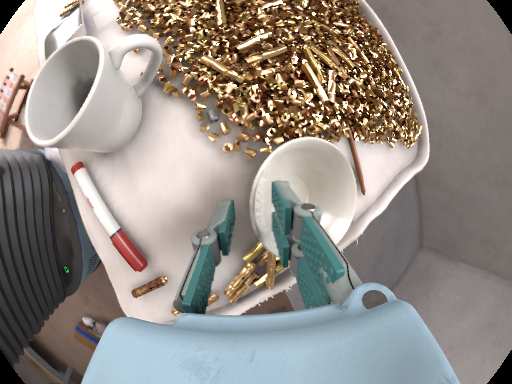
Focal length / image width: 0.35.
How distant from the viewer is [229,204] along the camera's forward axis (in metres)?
0.13

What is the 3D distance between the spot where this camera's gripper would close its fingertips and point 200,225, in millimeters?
78

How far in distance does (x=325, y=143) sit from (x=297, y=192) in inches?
2.64

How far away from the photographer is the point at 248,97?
0.526ft

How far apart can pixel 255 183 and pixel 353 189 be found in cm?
10.7

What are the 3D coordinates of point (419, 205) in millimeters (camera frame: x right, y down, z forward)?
(1348, 111, 1060)

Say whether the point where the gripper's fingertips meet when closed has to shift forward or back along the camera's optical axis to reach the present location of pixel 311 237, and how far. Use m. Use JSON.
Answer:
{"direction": "back", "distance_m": 0.057}

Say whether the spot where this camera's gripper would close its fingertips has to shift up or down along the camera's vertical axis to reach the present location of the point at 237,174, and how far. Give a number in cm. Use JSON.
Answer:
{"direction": "up", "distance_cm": 3.7}

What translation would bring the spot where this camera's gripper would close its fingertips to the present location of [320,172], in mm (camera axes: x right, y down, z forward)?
(72, -41, 60)

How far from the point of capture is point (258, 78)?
0.558ft

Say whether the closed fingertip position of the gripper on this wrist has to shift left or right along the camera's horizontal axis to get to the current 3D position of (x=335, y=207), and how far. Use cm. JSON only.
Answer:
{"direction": "right", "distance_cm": 9.0}

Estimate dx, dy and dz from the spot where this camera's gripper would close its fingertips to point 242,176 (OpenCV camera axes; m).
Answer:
(-0.012, -0.035, 0.058)

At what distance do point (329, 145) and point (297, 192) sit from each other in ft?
0.22

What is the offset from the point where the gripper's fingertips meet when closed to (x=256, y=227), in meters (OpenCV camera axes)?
(0.002, 0.009, 0.013)

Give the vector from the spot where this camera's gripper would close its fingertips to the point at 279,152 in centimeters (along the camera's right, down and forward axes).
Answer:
(2.0, -5.1, 1.1)

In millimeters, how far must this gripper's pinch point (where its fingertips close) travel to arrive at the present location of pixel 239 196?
64

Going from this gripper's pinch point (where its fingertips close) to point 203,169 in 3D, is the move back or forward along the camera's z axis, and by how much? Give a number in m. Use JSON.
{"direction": "forward", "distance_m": 0.047}

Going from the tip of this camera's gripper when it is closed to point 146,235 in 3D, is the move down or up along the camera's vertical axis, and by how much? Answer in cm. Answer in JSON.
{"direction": "down", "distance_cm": 2.7}

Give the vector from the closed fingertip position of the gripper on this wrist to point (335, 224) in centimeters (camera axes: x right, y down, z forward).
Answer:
(8.8, 1.6, 5.3)

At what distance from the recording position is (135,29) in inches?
4.86
